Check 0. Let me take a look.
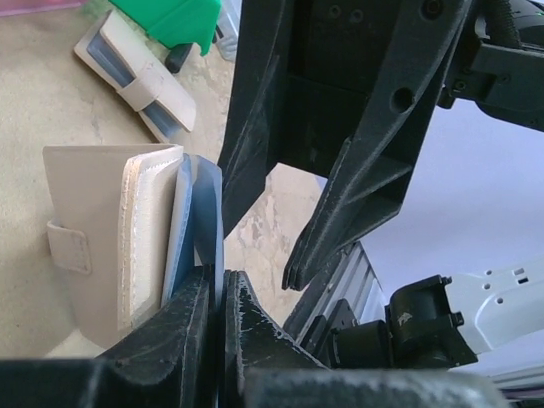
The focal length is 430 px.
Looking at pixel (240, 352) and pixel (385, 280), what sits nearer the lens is pixel (240, 352).
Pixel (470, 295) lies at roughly 0.421 meters from the camera.
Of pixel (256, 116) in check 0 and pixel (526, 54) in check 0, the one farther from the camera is pixel (526, 54) in check 0.
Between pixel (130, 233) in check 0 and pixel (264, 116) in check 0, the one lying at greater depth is pixel (264, 116) in check 0.
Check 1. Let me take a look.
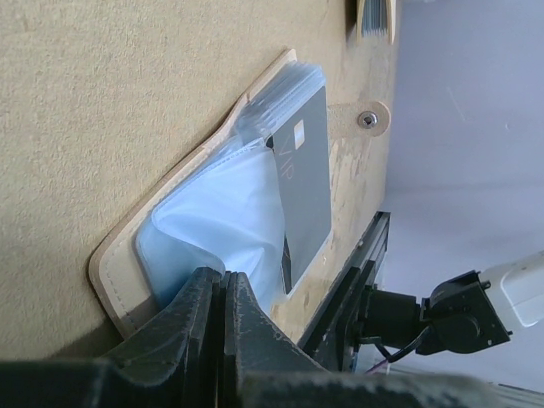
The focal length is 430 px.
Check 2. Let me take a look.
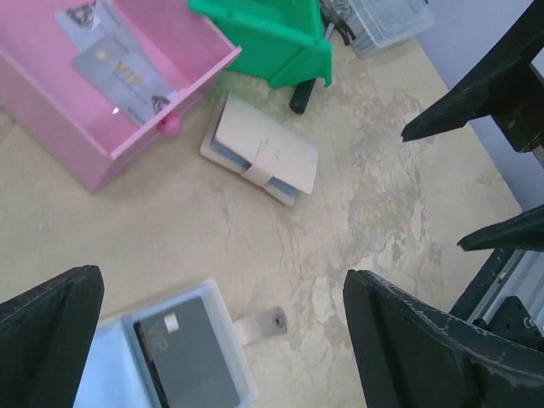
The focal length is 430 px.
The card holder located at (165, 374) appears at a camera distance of 0.298 meters.
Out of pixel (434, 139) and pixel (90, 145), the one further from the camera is pixel (434, 139).
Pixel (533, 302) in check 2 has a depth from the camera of 0.591 meters.
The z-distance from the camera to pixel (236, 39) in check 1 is 0.164 meters.
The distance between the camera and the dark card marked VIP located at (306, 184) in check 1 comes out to 0.203 meters.
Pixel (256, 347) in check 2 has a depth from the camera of 0.365 meters.
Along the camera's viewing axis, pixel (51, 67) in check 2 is 0.333 meters out.
